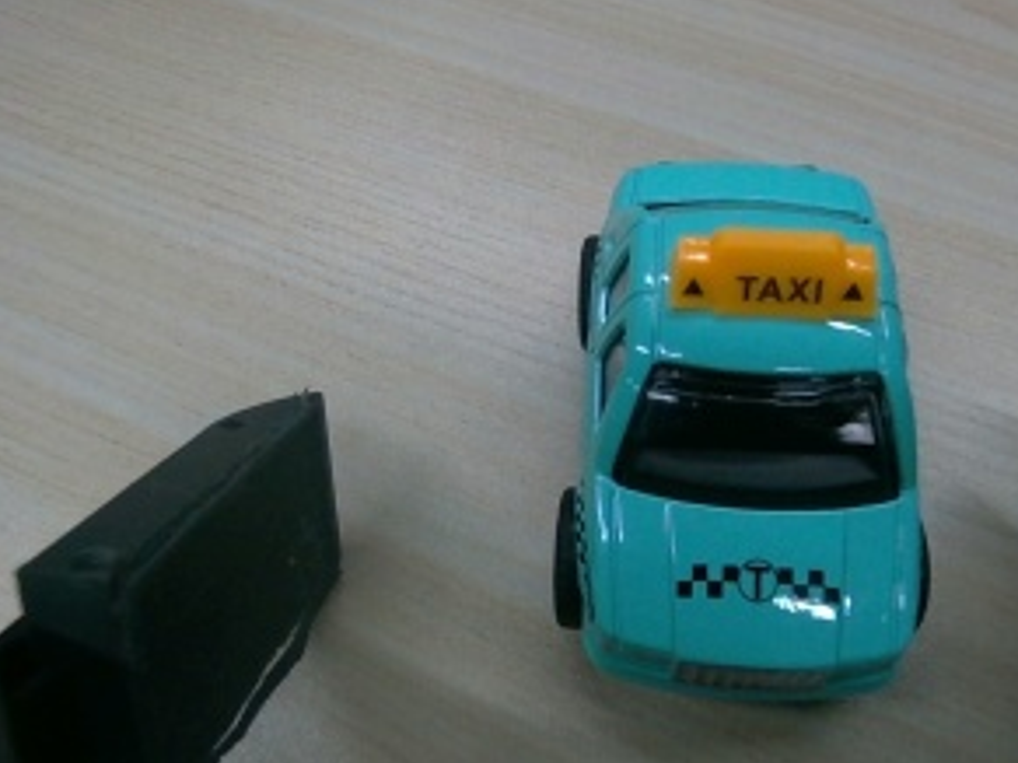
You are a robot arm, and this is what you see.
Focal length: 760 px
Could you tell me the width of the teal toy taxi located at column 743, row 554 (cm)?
Something like 3.3 cm.
